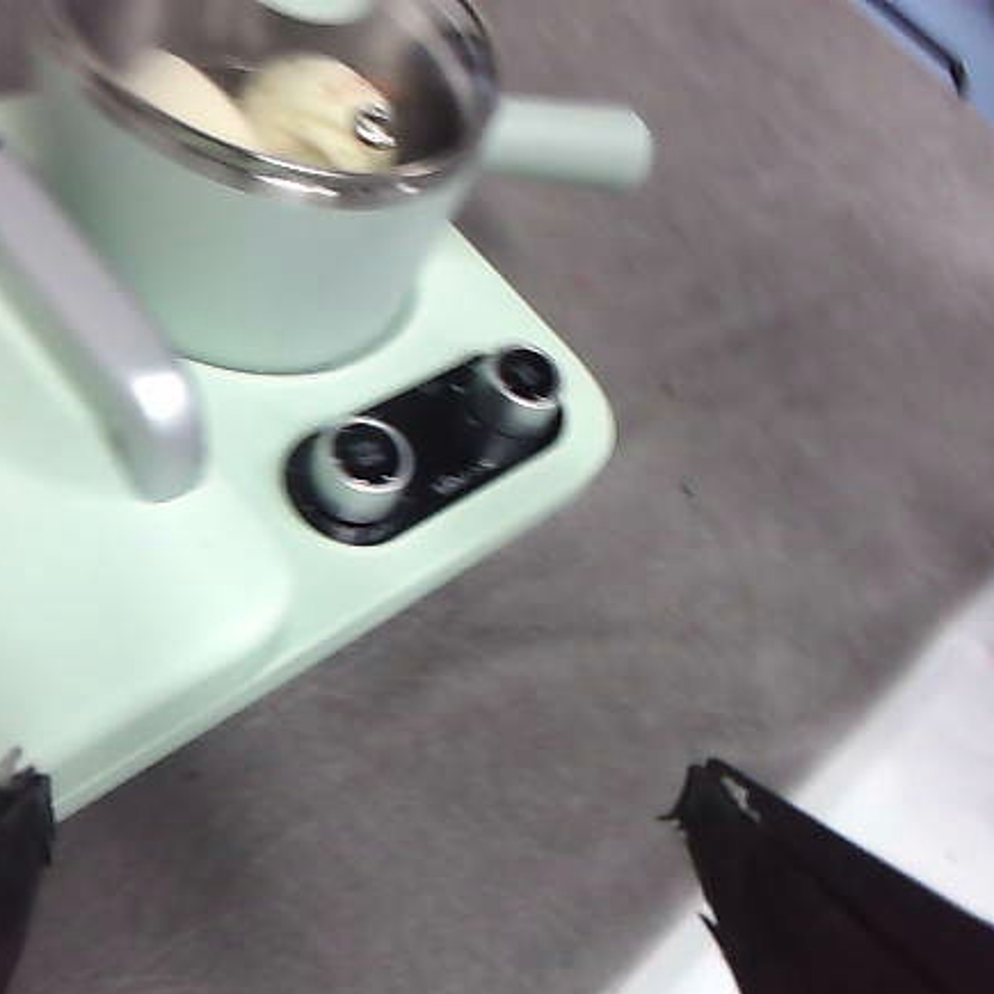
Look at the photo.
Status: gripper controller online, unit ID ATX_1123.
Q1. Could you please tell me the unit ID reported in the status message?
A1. It is ATX_1123.

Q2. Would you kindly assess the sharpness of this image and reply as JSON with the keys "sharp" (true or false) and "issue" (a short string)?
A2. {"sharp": false, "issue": "blur"}

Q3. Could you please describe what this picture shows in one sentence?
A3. A mint-green countertop appliance with two knobs and a pot holding pale items sits on a grey-brown surface, with dark gripper jaws at the bottom edges.

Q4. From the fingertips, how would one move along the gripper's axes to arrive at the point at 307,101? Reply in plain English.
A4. Expressed in the hand's own frame, the displacement to the point at 307,101 is 0.022 meters to the left, 0.089 meters up and 0.264 meters forward.

